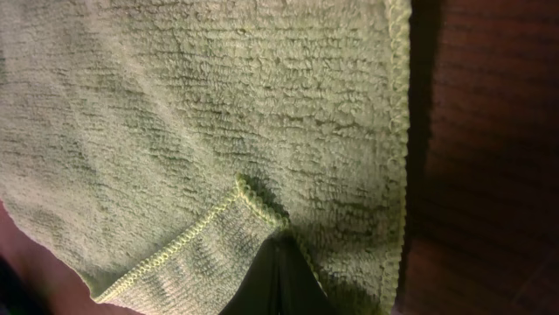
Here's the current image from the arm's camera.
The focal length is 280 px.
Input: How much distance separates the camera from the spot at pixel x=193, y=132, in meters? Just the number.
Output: 0.099
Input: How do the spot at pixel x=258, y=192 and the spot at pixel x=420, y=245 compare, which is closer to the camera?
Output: spot at pixel x=420, y=245
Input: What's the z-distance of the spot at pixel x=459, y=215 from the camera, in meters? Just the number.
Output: 0.064
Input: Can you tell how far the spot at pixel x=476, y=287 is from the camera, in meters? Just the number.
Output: 0.067
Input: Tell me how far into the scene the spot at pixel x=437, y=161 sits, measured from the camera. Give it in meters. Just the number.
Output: 0.064
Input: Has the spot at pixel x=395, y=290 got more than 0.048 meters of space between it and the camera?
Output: yep
